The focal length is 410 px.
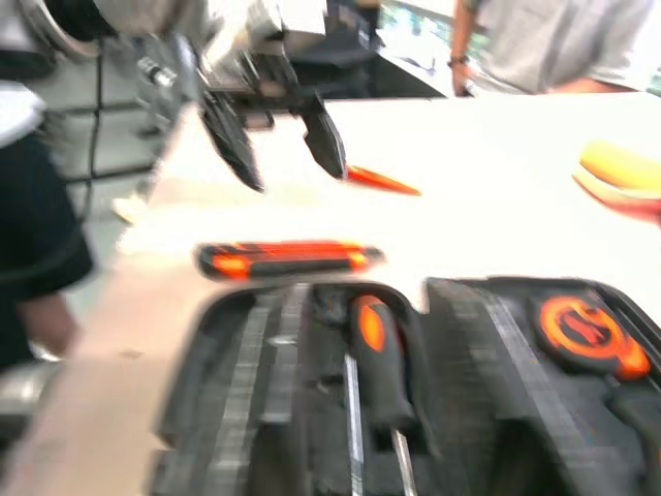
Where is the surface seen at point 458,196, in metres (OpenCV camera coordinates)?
(0.132, -0.049, 0.406)

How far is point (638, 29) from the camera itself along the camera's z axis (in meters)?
0.827

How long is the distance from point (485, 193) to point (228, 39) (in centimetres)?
27.7

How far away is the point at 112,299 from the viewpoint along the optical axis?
0.314 meters

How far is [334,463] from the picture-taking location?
0.195 metres

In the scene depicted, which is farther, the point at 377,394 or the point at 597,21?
the point at 597,21

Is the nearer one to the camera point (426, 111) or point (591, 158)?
point (591, 158)

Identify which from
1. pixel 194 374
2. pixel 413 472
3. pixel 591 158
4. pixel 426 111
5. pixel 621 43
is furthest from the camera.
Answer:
pixel 621 43

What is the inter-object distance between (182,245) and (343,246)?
5.65 inches

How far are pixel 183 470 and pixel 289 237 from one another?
213 mm

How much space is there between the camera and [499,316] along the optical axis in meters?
0.073

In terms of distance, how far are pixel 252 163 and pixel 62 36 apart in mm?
172

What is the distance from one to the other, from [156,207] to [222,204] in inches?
2.63

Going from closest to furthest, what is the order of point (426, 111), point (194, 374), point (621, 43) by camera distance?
point (194, 374) < point (426, 111) < point (621, 43)

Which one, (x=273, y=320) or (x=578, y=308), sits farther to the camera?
(x=578, y=308)

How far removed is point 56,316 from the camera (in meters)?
0.904

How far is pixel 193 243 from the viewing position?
365mm

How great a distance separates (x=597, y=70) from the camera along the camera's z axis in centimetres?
87.7

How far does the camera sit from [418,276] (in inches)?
12.57

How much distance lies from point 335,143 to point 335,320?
0.420ft

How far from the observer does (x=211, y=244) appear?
34.3 centimetres

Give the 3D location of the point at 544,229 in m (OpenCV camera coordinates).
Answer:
(0.194, -0.014, 0.359)

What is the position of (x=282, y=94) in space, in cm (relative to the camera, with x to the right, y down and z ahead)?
(-3.0, -10.8, 29.1)
